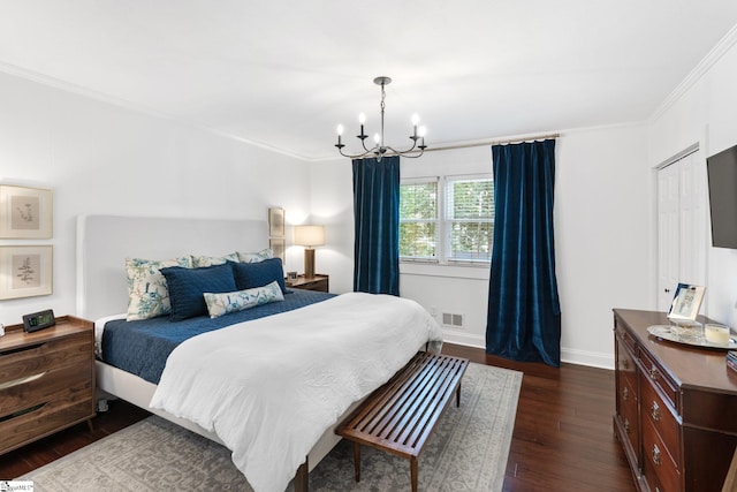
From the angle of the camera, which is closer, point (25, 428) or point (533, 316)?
point (25, 428)

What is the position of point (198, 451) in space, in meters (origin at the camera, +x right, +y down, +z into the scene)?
(-1.08, 1.31, 2.26)

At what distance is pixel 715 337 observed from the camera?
1.68 m

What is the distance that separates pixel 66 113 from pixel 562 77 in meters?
3.69

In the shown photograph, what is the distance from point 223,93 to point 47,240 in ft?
5.57

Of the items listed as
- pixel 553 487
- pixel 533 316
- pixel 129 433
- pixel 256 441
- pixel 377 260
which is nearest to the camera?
pixel 256 441

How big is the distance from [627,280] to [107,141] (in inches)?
196

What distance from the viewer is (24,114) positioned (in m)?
2.50

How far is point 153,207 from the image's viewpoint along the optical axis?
333 cm

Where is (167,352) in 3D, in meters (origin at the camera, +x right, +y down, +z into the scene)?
(-1.22, 0.64, 2.16)

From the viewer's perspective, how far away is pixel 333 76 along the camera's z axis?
2.50 meters

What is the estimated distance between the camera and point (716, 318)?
216 cm

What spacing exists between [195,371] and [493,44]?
2.49 metres

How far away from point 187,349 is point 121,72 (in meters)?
1.97

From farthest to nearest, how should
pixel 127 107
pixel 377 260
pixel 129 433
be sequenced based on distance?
1. pixel 377 260
2. pixel 127 107
3. pixel 129 433

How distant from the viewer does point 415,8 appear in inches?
68.5

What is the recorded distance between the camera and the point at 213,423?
1.75 metres

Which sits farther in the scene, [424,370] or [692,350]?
[424,370]

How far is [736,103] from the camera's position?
195 cm

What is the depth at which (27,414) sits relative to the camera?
2.18 meters

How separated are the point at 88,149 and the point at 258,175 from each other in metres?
1.81

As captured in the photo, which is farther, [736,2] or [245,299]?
[245,299]

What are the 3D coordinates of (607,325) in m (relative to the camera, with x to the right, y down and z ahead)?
(2.48, 0.82, 3.68)
